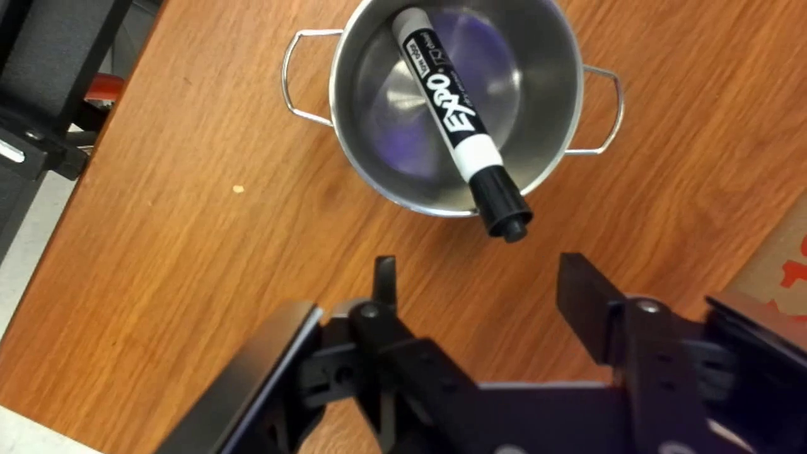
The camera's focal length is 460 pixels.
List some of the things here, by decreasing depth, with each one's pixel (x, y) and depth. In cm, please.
- brown cardboard box: [775, 275], 24.0 cm
- silver metal pot: [519, 62], 21.4 cm
- black Expo marker: [504, 212], 15.8 cm

